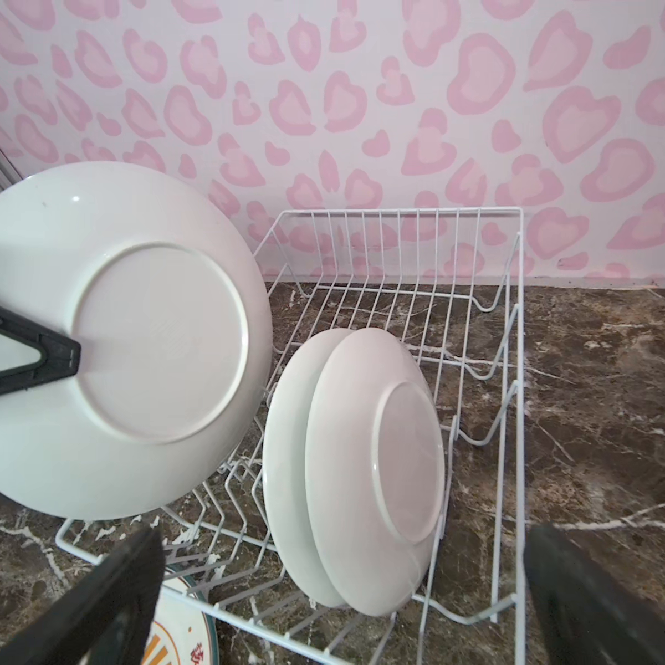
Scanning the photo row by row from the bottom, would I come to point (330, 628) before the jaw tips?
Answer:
yes
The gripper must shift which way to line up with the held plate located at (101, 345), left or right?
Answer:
left
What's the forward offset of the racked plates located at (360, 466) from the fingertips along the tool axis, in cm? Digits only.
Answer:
11.6
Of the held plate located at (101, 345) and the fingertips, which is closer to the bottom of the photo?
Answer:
the fingertips
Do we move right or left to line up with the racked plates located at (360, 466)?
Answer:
right
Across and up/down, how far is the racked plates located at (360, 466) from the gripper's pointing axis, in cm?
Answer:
1.5 to the right; 9.2 down
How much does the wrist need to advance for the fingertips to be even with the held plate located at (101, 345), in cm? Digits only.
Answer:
10.4
